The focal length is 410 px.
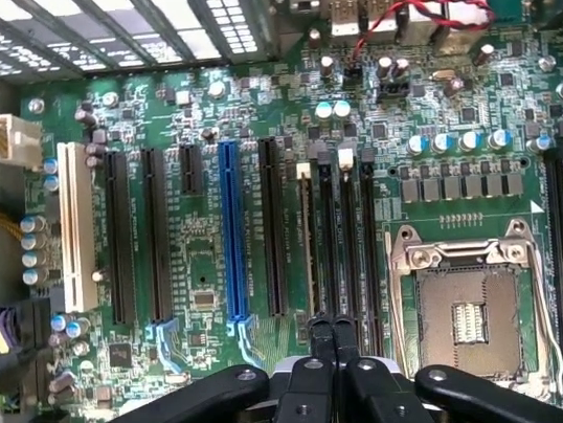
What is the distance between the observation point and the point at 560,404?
0.642 feet

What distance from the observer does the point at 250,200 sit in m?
0.22

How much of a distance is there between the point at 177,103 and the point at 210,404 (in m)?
0.17

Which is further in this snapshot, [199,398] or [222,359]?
[222,359]

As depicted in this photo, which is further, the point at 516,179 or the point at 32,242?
the point at 32,242

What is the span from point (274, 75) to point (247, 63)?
0.053 feet

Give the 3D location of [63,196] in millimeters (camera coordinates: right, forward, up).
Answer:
(-110, 211, 8)

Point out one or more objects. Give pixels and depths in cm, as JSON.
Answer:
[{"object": "empty processor socket", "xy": [469, 316], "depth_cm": 20.2}]

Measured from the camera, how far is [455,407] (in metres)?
0.09

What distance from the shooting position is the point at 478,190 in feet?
0.65

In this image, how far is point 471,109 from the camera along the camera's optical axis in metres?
0.21

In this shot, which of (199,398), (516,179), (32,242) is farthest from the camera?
(32,242)

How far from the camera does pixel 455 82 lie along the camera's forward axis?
7.75 inches

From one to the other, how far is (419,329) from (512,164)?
9.6 cm

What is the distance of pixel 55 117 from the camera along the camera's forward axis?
0.749 ft

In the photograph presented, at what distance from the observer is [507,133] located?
0.20m

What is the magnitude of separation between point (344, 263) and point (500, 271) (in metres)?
0.08

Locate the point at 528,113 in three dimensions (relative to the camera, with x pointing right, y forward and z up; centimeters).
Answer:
(12.6, 20.4, 5.0)
